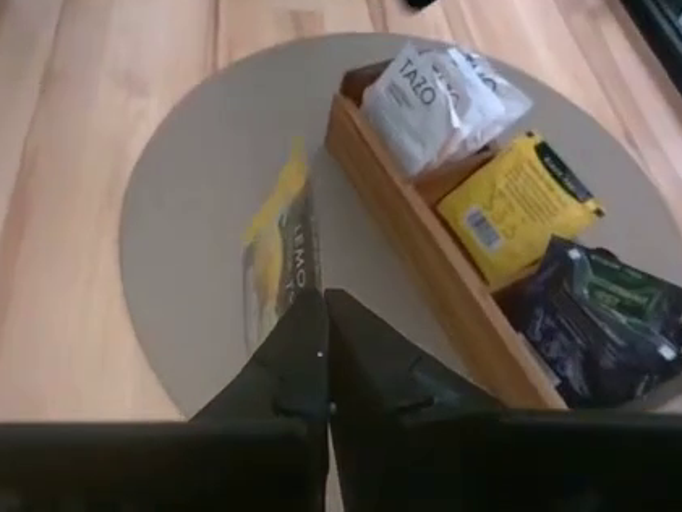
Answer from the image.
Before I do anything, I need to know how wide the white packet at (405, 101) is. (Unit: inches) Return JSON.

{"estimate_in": 2.0}

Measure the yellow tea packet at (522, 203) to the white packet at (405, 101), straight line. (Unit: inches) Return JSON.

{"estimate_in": 3.6}

